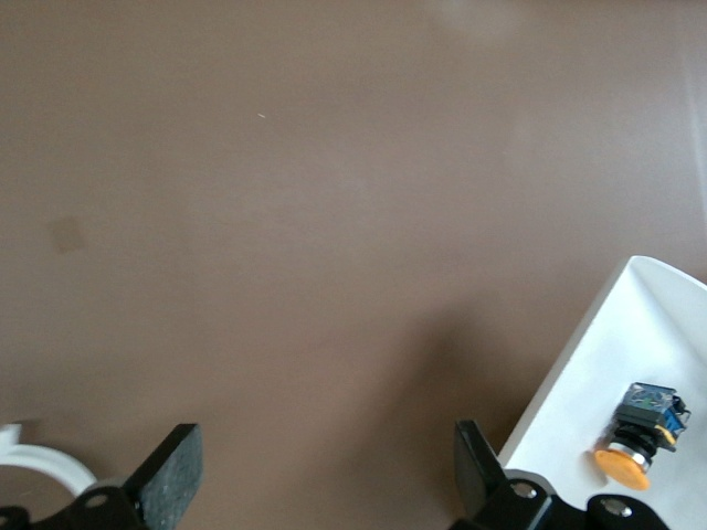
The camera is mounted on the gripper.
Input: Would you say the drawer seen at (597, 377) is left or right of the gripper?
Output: Right.
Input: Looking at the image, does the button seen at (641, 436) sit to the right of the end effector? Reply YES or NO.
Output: YES.
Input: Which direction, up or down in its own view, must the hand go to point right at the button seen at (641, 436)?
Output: Down.
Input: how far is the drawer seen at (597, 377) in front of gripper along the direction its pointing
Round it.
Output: 7 inches.
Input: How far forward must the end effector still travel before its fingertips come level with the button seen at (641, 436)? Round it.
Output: 6 inches.
